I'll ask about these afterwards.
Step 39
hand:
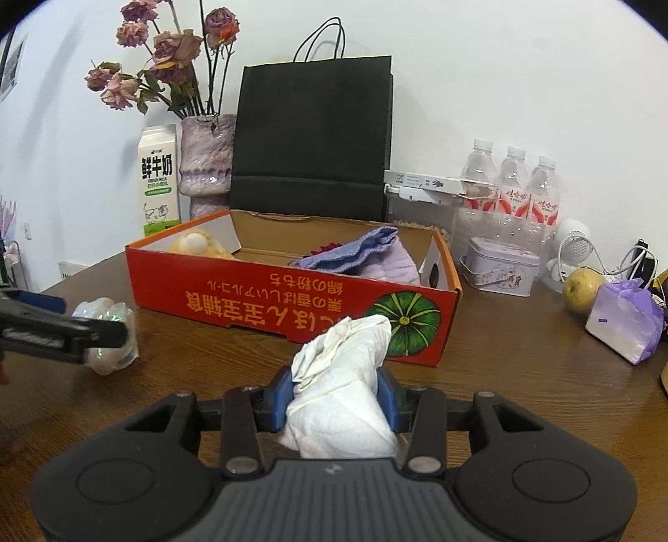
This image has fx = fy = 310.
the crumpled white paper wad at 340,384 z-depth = 10.8 cm
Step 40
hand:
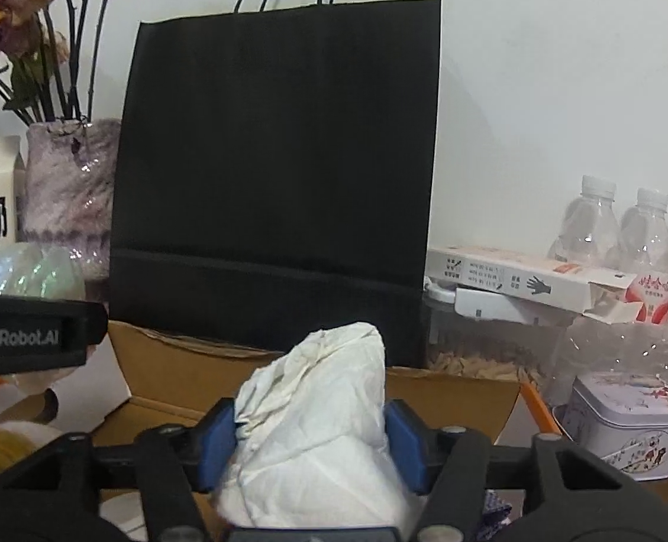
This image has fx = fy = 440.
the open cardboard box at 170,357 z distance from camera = 31.6 cm
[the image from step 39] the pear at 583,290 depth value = 33.5 cm
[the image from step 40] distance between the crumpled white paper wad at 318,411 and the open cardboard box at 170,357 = 23.3 cm
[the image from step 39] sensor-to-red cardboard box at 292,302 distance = 24.9 cm
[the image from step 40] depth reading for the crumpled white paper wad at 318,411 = 11.8 cm
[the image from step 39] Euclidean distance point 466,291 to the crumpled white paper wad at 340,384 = 35.3 cm
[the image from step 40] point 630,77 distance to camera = 33.1 cm
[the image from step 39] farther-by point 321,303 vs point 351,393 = 14.1 cm
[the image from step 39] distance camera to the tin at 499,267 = 39.7 cm
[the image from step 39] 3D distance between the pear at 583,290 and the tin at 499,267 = 13.6 cm
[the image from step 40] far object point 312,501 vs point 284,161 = point 284,161
